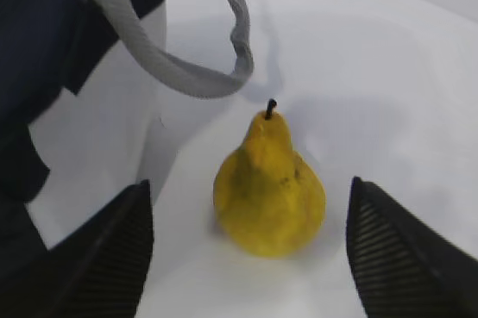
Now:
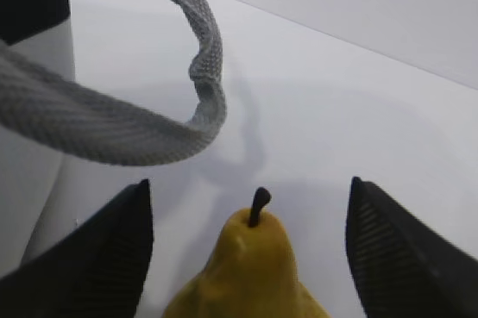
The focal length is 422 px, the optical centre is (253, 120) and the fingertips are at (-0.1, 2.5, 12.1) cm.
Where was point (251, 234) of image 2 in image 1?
[266, 123]
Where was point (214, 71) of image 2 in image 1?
[245, 37]
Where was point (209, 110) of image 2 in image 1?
[243, 64]
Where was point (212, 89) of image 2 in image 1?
[245, 50]
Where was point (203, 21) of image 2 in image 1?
[238, 5]
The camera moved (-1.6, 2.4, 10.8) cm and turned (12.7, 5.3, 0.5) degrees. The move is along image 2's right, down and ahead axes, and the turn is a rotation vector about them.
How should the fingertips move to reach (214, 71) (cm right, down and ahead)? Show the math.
In image 1: (245, 37)
Lens distortion: small
With the camera's turn undone = (245, 37) rotated by (-12.7, -5.3, -0.5) degrees = (206, 132)
Disparity in y = 132 − 71 = 61 px
Pixels from centre = 132 − 120 = 12 px
Depth = (focal length × move down − pixels from centre × move ahead) ÷ disparity = (422 × 2.4 − 12 × 10.8) ÷ 61 = (1012.8 − 129.6) ÷ 61 = 883.2 ÷ 61 = 14.5 cm
Right of the camera = (x − centre x) × depth ÷ focal length = (214 − 253) × 14.5 ÷ 422 = -1.3 cm
Down from the camera = (y − centre y) × depth ÷ focal length = (71 − 120) × 14.5 ÷ 422 = -1.7 cm
From the fingertips = (right, down, depth) − fingertips = (-1.3, -1.7, 14.5) − (-0.1, 2.5, 12.1) = (-1.2, -4.2, 2.4) cm
Is that point where the fingertips would close? no
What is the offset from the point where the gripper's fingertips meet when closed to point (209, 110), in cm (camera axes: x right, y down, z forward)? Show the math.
In image 1: (243, 64)
Lens distortion: small
With the camera's turn undone = (243, 64) rotated by (-12.7, -5.3, -0.5) degrees = (204, 158)
Disparity in y = 158 − 110 = 48 px
Pixels from centre = 158 − 120 = 38 px
Depth = (focal length × move down − pixels from centre × move ahead) ÷ disparity = (422 × 2.4 − 38 × 10.8) ÷ 48 = (1012.8 − 410.4) ÷ 48 = 602.4 ÷ 48 = 12.5 cm
Right of the camera = (x − centre x) × depth ÷ focal length = (209 − 253) × 12.5 ÷ 422 = -1.3 cm
Down from the camera = (y − centre y) × depth ÷ focal length = (110 − 120) × 12.5 ÷ 422 = -0.3 cm
From the fingertips = (right, down, depth) − fingertips = (-1.3, -0.3, 12.5) − (-0.1, 2.5, 12.1) = (-1.2, -2.8, 0.4) cm
Is that point where the fingertips would close? no
